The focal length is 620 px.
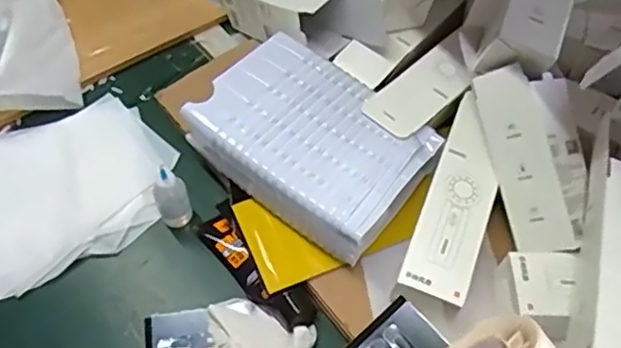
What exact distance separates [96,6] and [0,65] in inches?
5.65

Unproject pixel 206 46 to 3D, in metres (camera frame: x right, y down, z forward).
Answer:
(-0.138, -0.170, 0.830)

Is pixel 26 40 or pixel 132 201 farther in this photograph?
pixel 26 40

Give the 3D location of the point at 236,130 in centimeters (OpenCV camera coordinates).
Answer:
(-7.6, -4.4, 63.6)

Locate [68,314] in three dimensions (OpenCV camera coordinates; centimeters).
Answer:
(-24.6, 14.3, 63.2)

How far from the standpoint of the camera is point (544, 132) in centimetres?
60.3

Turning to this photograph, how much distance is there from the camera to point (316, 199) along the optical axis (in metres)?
0.599

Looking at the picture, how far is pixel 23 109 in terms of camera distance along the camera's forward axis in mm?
740

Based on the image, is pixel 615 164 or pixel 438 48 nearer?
pixel 615 164

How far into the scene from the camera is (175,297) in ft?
2.143

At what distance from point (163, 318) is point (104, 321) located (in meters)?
0.058

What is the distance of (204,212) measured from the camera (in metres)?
0.702

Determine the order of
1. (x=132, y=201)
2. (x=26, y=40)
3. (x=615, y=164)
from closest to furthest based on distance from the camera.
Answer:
1. (x=615, y=164)
2. (x=132, y=201)
3. (x=26, y=40)

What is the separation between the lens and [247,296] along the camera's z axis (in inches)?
25.94

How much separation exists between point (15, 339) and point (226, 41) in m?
0.440

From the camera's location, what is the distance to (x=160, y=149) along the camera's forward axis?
2.411 feet

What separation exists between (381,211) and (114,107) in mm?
367

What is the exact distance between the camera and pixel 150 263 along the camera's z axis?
675mm

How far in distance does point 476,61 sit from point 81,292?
473 millimetres

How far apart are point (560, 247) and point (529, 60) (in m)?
0.183

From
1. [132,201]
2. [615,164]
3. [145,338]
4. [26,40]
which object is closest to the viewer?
[615,164]

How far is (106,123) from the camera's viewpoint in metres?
0.742

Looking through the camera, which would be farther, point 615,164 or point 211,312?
point 211,312
